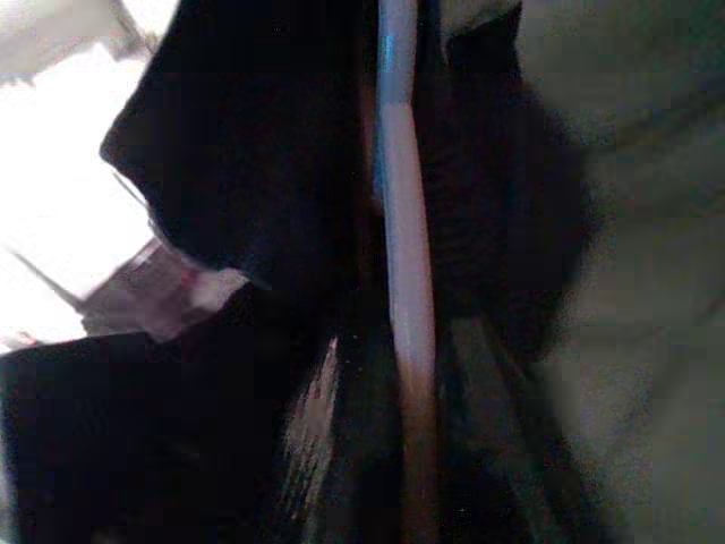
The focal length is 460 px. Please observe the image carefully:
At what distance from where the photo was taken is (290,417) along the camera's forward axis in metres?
0.056

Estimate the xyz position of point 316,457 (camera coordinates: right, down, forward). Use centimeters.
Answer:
(-0.6, 2.3, 5.7)

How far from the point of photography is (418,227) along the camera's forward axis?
0.236ft

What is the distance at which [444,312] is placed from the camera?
7.0 centimetres

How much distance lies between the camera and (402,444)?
6.6 cm

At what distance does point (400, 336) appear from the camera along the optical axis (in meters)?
0.064

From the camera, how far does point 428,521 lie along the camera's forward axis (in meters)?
0.063

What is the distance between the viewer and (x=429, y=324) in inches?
2.58

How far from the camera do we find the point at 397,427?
6.4 cm

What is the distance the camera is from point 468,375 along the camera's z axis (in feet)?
0.210
